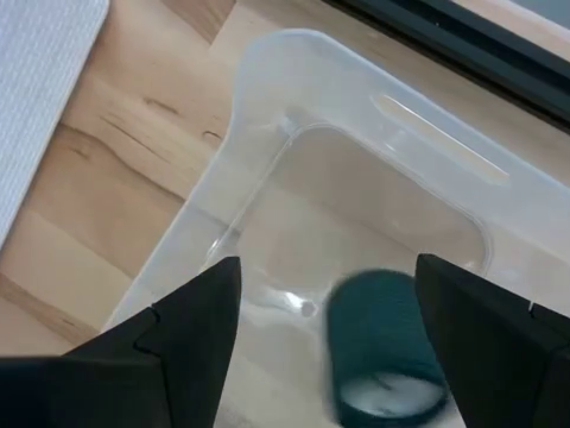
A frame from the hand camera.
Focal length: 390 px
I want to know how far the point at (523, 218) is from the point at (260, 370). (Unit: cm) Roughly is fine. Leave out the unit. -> 16
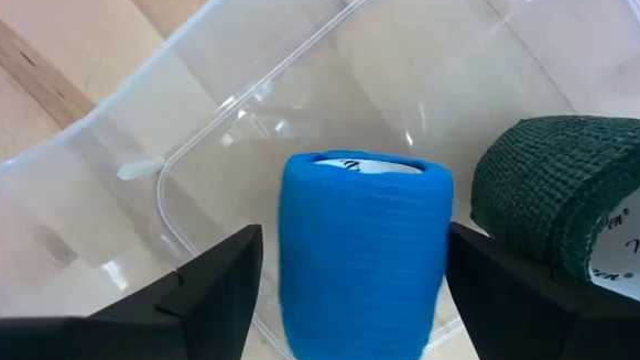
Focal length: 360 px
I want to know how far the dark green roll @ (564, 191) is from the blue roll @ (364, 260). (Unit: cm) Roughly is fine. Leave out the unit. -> 5
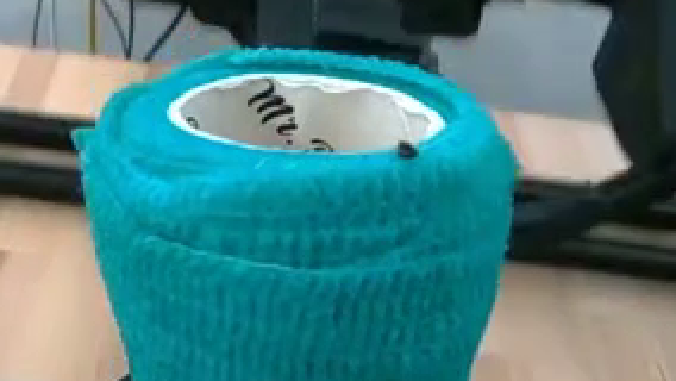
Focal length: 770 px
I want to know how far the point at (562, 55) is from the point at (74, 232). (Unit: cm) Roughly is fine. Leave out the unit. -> 177
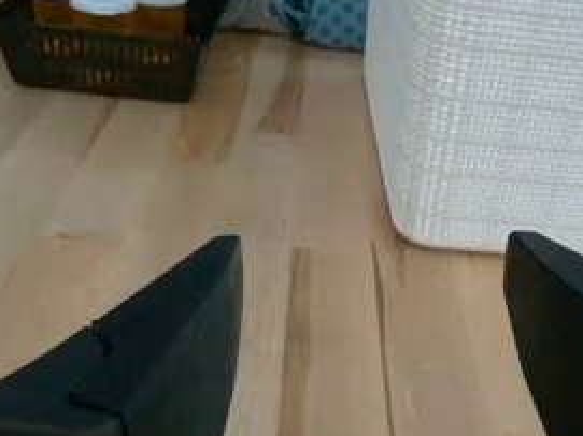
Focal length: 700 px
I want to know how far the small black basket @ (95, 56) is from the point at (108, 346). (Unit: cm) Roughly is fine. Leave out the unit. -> 44
